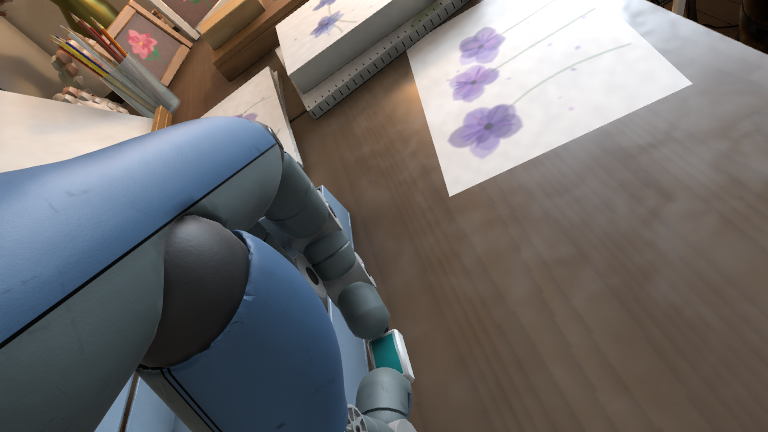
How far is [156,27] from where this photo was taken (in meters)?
1.051

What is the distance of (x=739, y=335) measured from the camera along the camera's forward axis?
0.798ft

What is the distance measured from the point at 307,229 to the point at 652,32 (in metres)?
0.351

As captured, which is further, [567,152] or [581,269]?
[567,152]

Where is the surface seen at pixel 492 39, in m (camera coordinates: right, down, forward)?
(0.119, -0.193, 0.509)

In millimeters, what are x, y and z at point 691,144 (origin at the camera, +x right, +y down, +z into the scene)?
(211, -49, 319)

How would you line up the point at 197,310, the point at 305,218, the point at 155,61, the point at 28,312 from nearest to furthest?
the point at 28,312
the point at 197,310
the point at 305,218
the point at 155,61

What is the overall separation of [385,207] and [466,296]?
0.134 m

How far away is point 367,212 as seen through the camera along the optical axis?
1.471 feet

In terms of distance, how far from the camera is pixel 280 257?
0.425 ft

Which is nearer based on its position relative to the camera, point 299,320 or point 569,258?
point 299,320

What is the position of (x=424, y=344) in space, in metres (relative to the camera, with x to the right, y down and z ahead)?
(0.029, 0.092, 0.334)

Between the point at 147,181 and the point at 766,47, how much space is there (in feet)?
5.524

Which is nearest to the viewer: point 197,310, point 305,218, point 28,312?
point 28,312

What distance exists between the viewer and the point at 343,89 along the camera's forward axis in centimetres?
59.3

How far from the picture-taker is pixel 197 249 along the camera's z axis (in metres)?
0.109

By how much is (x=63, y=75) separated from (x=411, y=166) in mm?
1029

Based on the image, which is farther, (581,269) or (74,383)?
(581,269)

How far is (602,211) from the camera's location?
0.324 metres

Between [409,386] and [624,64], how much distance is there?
329mm

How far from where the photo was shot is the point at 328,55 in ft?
1.968

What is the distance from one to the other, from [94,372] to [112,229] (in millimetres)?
27

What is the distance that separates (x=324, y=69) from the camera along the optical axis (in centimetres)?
61.0
